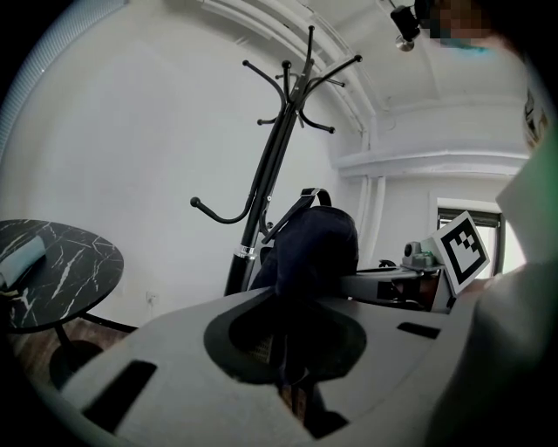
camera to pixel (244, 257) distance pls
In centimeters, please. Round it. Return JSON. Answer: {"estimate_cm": 27}
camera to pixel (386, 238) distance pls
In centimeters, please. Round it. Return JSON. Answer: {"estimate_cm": 117}
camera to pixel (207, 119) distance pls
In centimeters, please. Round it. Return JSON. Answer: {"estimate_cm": 66}
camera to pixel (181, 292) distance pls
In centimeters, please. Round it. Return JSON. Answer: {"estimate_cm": 69}
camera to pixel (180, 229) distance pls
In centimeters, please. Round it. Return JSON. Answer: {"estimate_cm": 67}
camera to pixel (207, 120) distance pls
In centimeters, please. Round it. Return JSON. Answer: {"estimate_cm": 67}
